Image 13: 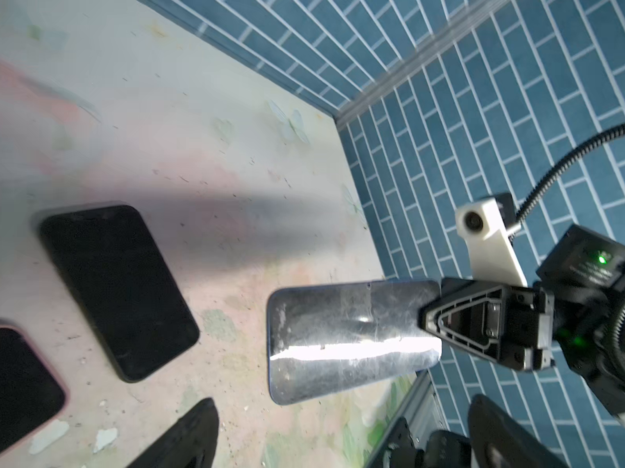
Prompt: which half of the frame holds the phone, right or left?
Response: left

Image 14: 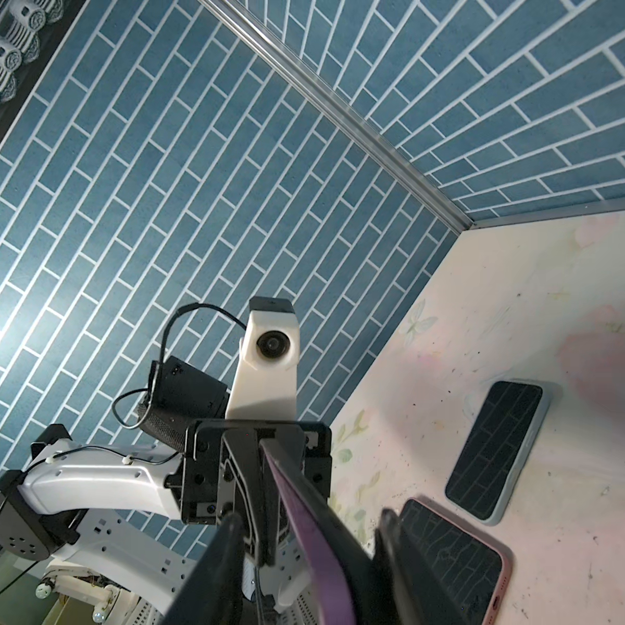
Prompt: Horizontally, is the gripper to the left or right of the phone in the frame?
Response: left

